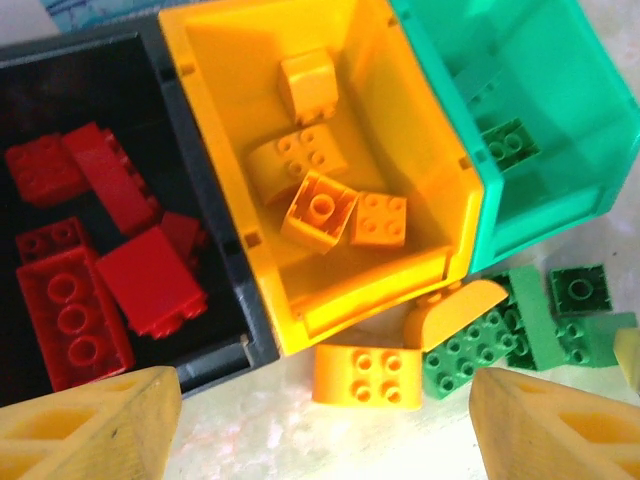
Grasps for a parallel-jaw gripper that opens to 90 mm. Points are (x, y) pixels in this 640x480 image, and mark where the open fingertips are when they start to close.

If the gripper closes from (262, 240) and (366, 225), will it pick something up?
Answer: No

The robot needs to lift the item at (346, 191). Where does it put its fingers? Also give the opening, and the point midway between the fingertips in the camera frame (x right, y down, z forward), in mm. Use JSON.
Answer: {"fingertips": [[297, 164], [330, 276]], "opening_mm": 73, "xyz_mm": [-4, -13, 243]}

